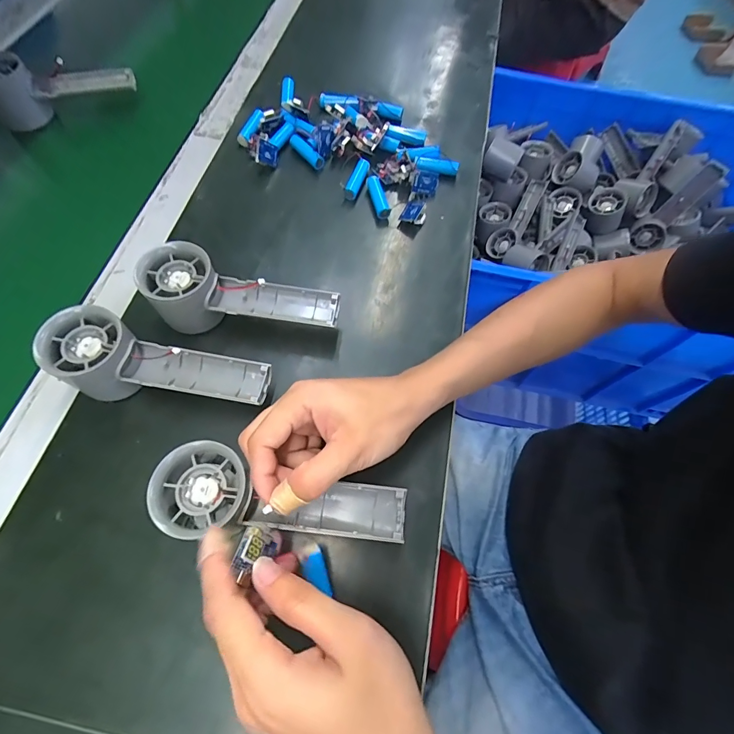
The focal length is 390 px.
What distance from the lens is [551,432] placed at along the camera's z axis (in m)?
0.478

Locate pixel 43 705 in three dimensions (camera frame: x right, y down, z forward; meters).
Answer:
(-0.194, 0.203, 0.231)

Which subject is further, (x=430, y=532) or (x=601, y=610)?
(x=601, y=610)

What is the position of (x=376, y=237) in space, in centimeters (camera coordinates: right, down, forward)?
(1.0, -13.6, 40.6)

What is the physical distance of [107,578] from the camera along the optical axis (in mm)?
262

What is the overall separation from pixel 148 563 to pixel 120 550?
2.3cm

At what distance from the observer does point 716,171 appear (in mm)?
592

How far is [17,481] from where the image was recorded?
28.1cm

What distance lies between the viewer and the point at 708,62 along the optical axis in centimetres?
177.2

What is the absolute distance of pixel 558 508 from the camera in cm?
39.4

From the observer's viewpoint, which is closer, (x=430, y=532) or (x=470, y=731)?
(x=430, y=532)

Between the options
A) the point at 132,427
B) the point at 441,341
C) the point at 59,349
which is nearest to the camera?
the point at 59,349

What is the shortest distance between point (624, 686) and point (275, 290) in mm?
430

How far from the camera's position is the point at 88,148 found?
0.537m

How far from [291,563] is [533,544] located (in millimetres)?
268

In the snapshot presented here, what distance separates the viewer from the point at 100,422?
30.5 centimetres

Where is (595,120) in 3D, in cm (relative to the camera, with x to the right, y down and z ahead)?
(44.9, -48.3, 75.7)

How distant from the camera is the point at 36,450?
0.955ft

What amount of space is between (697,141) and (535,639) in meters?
0.843

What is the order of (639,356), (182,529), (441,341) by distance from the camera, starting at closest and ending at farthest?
1. (182,529)
2. (441,341)
3. (639,356)

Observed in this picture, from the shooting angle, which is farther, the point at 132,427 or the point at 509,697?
the point at 509,697

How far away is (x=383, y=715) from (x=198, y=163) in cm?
49.2

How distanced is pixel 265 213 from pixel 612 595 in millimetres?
490
